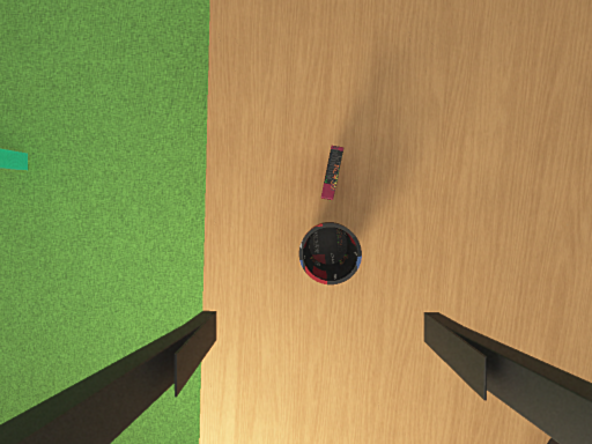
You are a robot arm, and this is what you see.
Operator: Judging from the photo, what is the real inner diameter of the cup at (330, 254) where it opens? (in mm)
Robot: 60 millimeters
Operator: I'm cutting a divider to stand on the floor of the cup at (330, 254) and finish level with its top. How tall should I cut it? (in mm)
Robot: 58 millimeters
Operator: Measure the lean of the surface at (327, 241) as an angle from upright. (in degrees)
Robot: 90 degrees
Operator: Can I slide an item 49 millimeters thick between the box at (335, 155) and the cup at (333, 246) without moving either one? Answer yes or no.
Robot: no
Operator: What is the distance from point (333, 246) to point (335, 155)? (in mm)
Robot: 124 millimeters
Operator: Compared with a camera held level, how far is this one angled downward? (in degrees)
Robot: 83 degrees
